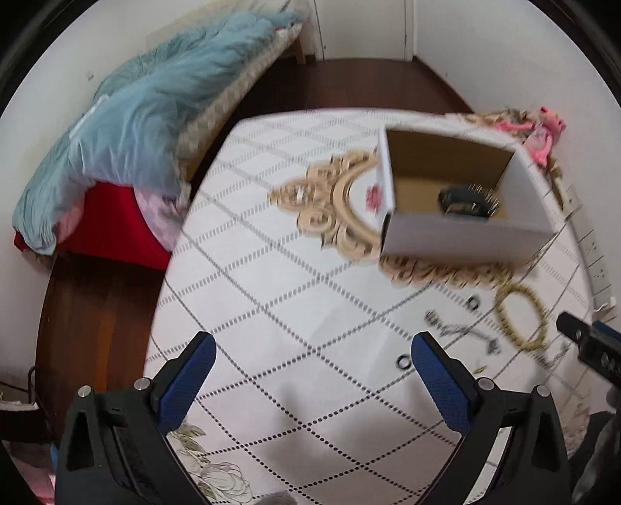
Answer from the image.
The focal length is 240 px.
The image puts the surface at x=150, y=111 at a depth of 28.7 cm.
The range from the camera to the surface at x=408, y=260 is 21.9 cm.
In the depth comparison of the surface at x=130, y=364 and the surface at x=287, y=219, the closer one is the surface at x=287, y=219.
The surface at x=416, y=403 has a depth from the camera of 16.2 cm.
Measured from the camera, the surface at x=320, y=335 is 20.1 cm away.
The image puts the surface at x=439, y=299 at a depth of 19.8 cm.
